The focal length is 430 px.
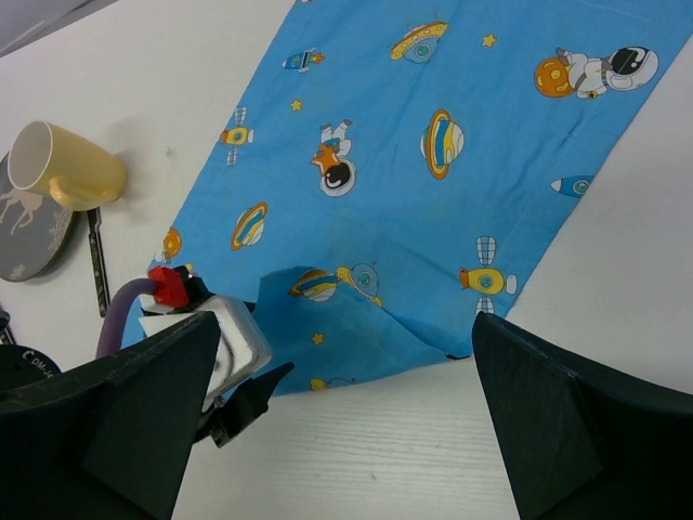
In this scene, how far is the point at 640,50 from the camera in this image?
1.054ft

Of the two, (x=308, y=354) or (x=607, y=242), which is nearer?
(x=607, y=242)

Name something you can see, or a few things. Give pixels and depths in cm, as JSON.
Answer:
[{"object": "cloth", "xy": [433, 130], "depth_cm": 37.8}]

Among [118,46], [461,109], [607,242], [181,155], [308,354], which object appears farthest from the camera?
[118,46]

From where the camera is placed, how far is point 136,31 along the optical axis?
0.58 metres

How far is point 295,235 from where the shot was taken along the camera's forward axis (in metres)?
0.42

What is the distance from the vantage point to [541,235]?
1.085ft

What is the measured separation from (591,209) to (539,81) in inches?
4.52

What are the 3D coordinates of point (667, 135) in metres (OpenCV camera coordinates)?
(0.236, -0.089, 0.306)

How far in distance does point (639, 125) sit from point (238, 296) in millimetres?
379

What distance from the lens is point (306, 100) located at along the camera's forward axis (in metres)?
0.44

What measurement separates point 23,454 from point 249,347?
147 mm

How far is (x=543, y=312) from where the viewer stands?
32.4cm

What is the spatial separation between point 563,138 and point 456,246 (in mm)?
118

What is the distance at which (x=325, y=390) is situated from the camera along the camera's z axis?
387mm

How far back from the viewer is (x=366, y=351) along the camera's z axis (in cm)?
37.5

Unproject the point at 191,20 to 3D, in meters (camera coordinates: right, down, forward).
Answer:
(-0.192, -0.302, 0.535)

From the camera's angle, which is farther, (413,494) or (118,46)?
(118,46)
